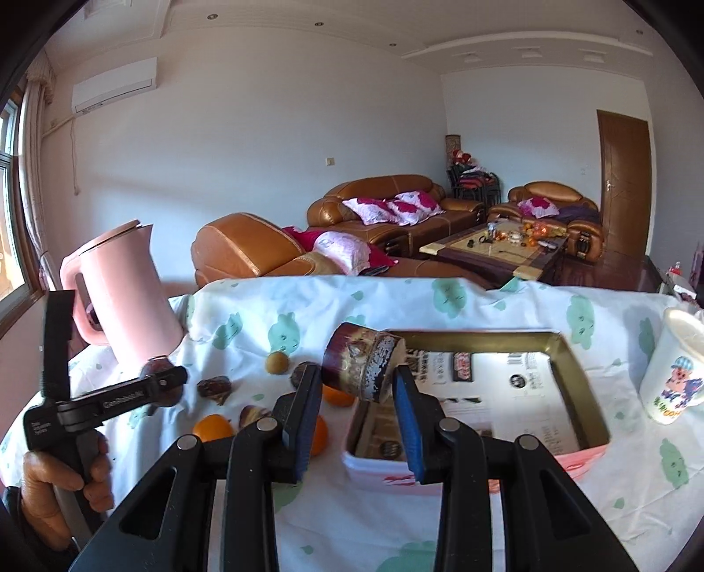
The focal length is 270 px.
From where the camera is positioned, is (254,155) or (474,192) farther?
(474,192)

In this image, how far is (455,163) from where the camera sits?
359.0 cm

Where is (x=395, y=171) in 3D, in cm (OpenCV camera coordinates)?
(53.4, -175.0, 328.6)

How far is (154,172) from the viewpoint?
1.568 m

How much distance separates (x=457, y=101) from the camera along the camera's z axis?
11.167ft

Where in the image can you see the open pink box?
[585,429]

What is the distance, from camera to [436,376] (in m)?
0.264

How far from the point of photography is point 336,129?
2563mm

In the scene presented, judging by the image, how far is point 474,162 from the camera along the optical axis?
3700mm

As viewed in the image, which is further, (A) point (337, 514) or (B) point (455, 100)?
(B) point (455, 100)

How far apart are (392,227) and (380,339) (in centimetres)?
219.8

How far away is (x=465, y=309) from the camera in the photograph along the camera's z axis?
0.284 meters

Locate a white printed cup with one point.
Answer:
[673,368]

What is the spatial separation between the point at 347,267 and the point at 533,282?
109.4cm

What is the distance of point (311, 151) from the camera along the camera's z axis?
2470 mm

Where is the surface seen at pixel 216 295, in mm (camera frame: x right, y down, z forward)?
(-220, -13, 390)

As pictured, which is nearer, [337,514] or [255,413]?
[337,514]

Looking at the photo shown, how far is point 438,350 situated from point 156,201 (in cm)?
238.3

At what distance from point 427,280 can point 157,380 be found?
308mm
